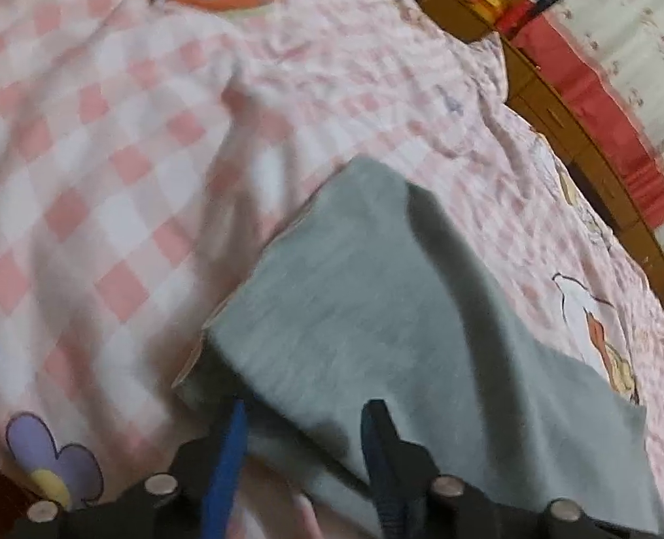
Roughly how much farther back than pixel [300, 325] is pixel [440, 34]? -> 814 millimeters
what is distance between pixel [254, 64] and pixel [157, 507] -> 227 millimeters
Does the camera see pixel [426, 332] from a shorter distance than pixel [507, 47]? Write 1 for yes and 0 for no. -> 1
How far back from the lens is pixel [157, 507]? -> 64 millimeters
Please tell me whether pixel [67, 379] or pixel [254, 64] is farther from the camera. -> pixel [254, 64]
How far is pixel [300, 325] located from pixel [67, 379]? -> 85 millimeters
